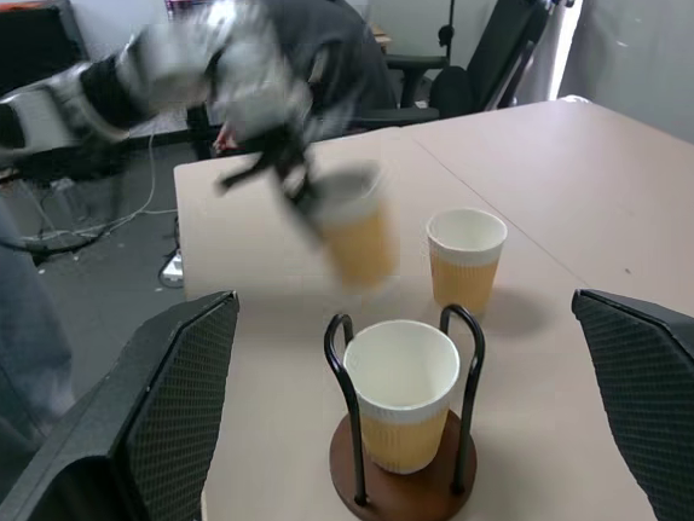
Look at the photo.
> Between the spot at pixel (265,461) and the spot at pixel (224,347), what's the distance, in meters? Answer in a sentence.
Measured in 3D, the distance from the spot at pixel (265,461) to the spot at pixel (224,347) is 0.280 m.
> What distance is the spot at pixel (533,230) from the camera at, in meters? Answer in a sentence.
The camera is separated from the spot at pixel (533,230) by 0.549 m.
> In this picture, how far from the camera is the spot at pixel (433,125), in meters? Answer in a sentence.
Looking through the camera, the spot at pixel (433,125) is about 0.828 m away.
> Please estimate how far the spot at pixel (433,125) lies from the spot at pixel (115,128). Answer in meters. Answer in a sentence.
distance from the spot at pixel (433,125) to the spot at pixel (115,128) is roughly 0.563 m
